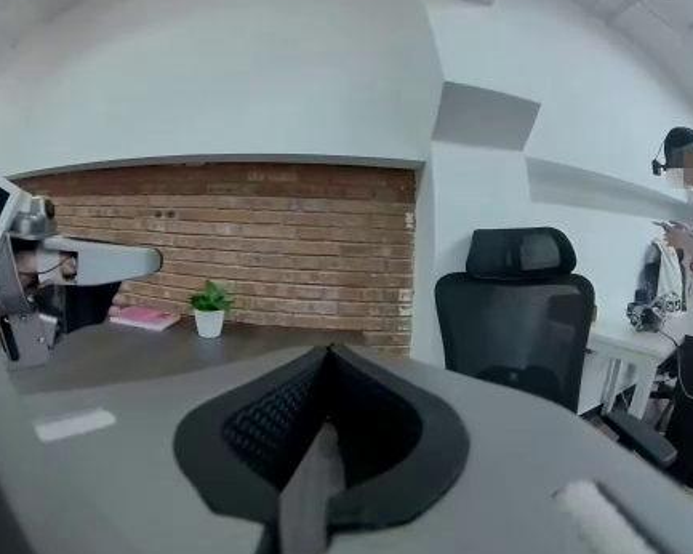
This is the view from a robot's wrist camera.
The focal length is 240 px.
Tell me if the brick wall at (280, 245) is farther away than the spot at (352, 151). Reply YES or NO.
YES.
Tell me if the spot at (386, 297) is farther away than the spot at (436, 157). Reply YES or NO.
YES.
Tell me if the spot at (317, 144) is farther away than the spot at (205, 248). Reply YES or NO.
NO.
